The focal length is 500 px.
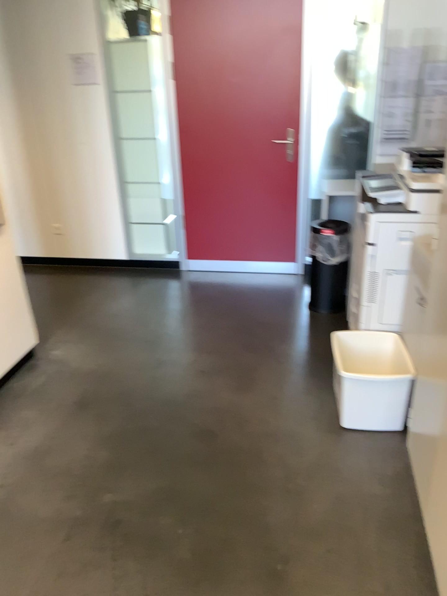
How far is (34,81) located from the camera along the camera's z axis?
393cm

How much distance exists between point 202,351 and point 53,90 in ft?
8.11

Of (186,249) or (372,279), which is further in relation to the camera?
(186,249)

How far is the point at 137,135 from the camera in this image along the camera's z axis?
402 cm

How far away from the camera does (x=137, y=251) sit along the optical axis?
14.5 ft

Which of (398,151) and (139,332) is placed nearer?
(139,332)

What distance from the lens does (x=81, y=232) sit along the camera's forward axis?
439 centimetres

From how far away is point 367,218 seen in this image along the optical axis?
7.93 ft

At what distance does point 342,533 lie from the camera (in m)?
1.79

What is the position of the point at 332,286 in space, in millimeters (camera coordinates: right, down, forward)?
(749, -35, 3365)

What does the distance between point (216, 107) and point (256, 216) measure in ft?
2.93

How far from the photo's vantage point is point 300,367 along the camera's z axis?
2.83 m

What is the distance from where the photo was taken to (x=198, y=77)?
3.70 meters

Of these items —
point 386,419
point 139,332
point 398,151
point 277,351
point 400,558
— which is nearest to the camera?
point 400,558

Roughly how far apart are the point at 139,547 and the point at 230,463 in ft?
1.74

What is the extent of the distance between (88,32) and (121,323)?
220 centimetres

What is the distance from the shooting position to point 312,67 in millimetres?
3555

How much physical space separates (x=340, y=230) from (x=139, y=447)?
6.22 ft

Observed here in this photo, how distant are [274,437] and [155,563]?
798 millimetres

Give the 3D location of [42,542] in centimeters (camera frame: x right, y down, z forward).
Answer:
(-66, 91, 180)

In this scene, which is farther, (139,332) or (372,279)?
(139,332)

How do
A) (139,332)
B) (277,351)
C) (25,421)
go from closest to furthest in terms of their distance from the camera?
(25,421) < (277,351) < (139,332)

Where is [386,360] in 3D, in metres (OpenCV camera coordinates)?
(0.82, 0.35, 2.48)
